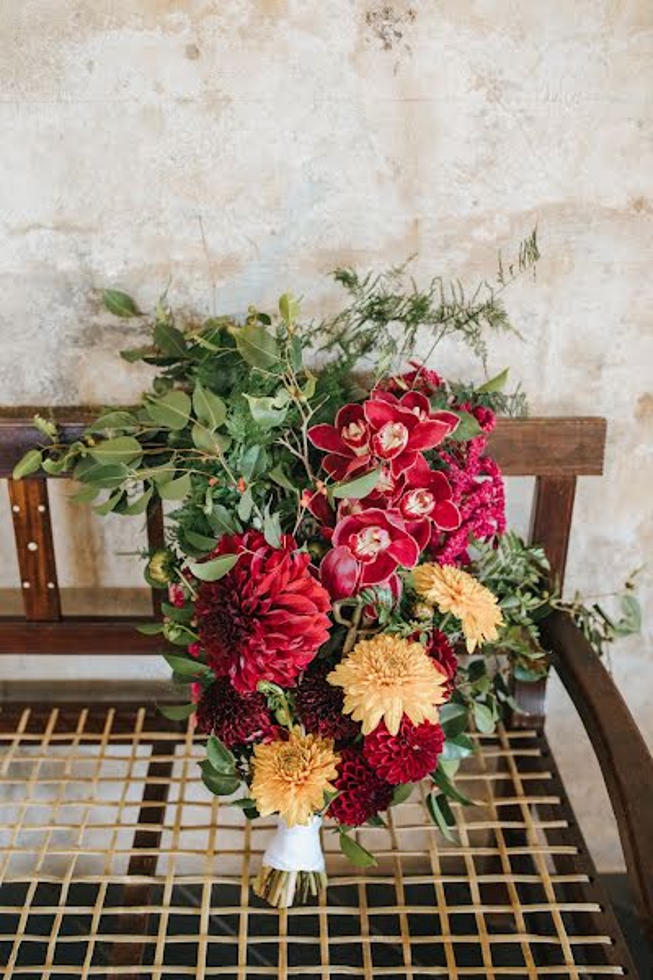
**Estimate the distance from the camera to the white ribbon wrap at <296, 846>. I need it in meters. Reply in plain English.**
The white ribbon wrap at <296, 846> lies at roughly 1.34 meters from the camera.

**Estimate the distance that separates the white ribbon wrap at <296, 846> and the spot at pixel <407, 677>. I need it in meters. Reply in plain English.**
The white ribbon wrap at <296, 846> and the spot at pixel <407, 677> are 0.25 meters apart.

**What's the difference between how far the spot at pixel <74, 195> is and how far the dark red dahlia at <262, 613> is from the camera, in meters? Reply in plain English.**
The additional distance from the camera to the spot at pixel <74, 195>, beyond the dark red dahlia at <262, 613>, is 0.27 meters.

